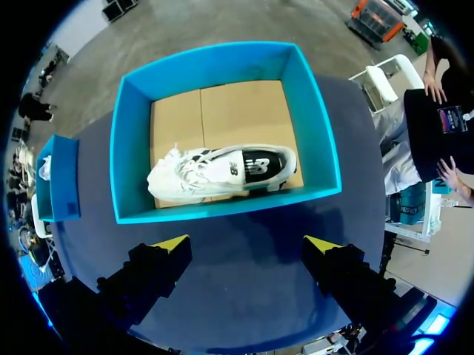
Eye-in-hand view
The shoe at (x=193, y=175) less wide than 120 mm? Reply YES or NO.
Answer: YES.
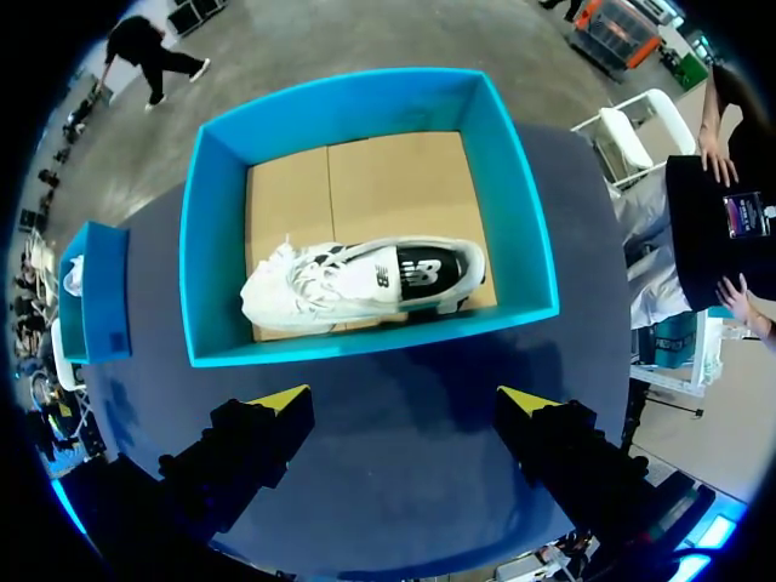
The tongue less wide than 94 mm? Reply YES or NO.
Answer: YES.
